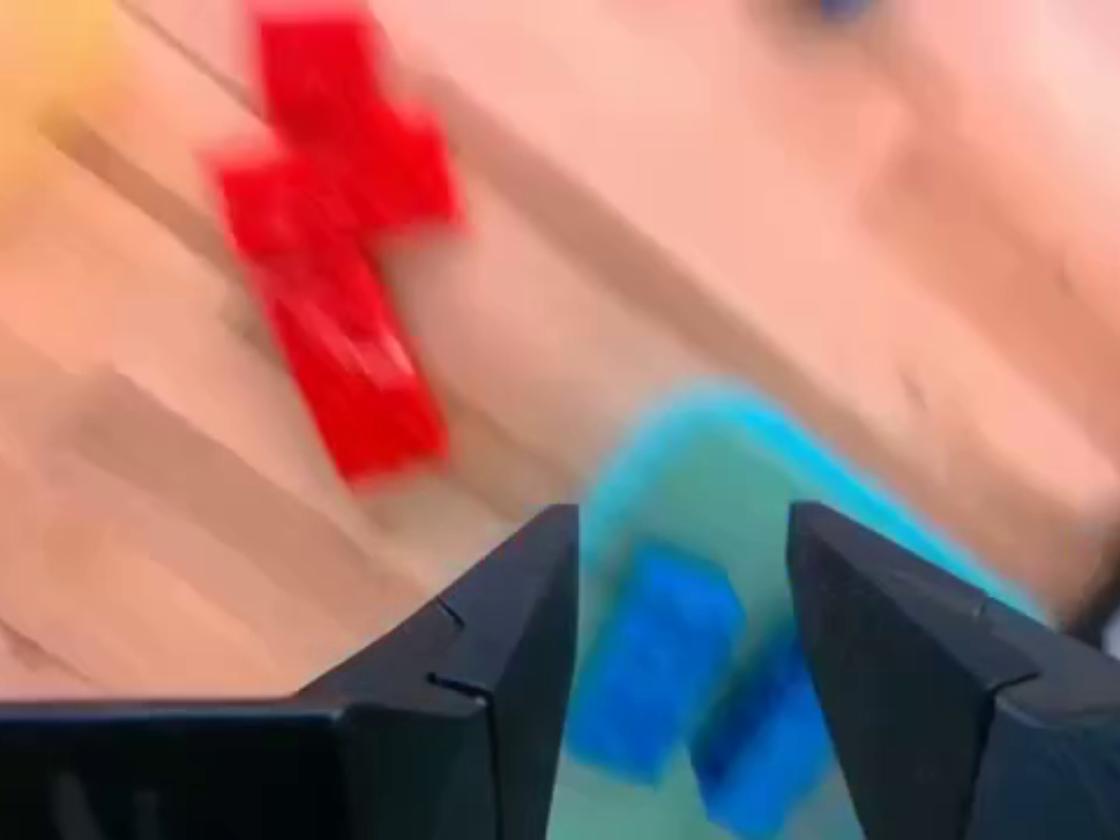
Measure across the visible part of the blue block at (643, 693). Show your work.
True size ≈ 7.1 cm
Endpoints: (608, 769), (703, 566)
Apparent size = √((703 − 608)² + (769 − 566)²) = 224 px
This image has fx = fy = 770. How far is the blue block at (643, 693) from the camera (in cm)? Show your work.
Distance = focal length × true size ÷ apparent size = 770 × 7.1 ÷ 224 = 24.4 cm
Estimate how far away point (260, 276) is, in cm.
21.2
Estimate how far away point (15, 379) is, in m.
0.228
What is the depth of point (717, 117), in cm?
23.2
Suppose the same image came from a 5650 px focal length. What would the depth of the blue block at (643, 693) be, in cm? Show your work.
Distance = focal length × true size ÷ apparent size = 5650 × 7.1 ÷ 224 = 179.1 cm
